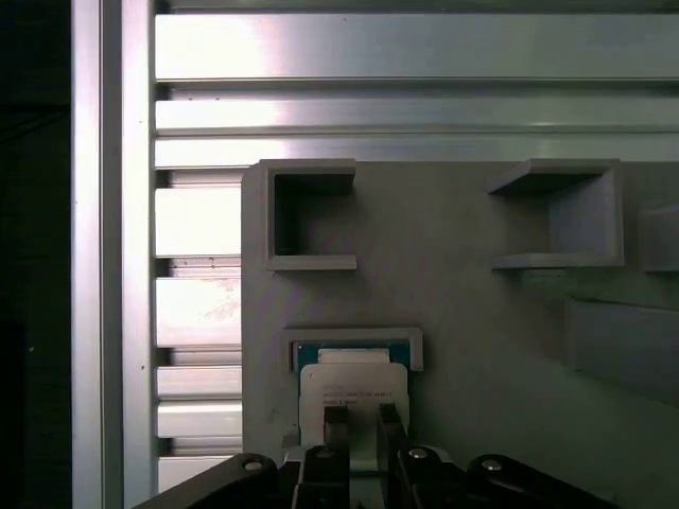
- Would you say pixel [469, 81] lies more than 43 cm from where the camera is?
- no
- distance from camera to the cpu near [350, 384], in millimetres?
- about 157 mm
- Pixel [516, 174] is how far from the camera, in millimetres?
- about 159 mm
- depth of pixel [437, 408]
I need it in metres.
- about 0.183 m
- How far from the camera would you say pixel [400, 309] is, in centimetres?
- about 18.4 cm
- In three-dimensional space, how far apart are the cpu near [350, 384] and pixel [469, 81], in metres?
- about 0.145 m
